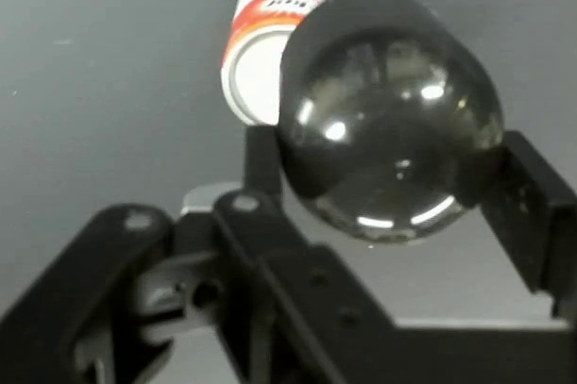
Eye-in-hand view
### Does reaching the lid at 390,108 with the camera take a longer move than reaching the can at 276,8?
no

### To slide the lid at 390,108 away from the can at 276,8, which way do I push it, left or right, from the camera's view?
right

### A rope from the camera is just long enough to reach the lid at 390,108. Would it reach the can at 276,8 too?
no

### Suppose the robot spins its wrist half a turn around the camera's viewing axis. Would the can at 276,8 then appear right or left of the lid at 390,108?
right

